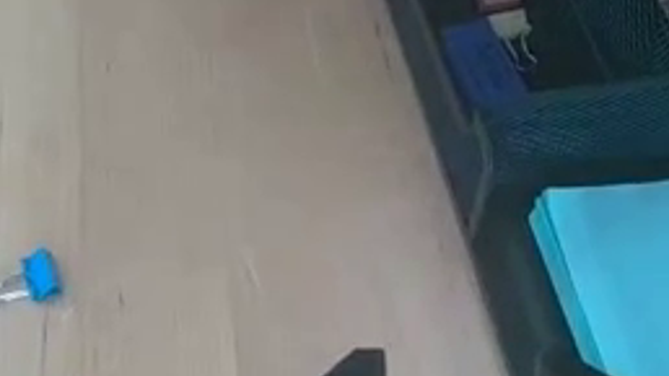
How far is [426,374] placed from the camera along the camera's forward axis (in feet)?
0.831

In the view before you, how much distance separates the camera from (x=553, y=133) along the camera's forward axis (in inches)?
10.21

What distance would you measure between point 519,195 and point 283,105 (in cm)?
9.1

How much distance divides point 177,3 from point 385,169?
0.350 ft

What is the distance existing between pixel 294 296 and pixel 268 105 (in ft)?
0.249

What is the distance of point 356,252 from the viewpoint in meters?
0.276

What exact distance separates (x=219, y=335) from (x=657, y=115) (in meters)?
0.157

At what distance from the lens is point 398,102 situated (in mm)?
308

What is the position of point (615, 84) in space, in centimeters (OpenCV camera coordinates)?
(8.6, -3.1, 25.5)

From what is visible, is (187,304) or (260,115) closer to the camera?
(187,304)

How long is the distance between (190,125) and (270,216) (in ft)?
0.153

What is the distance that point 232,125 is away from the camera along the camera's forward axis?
0.989 feet

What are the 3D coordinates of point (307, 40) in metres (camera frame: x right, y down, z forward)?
(-0.010, -0.055, 0.323)

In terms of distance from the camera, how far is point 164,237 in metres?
0.278

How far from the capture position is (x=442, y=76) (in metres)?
0.274

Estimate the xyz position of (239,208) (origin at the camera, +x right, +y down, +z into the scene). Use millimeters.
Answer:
(-31, 7, 284)

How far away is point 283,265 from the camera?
10.73 inches

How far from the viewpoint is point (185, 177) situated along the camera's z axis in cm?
29.0

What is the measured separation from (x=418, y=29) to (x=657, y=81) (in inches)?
3.37

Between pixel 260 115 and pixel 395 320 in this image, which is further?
pixel 260 115

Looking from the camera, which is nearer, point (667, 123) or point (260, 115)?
point (667, 123)
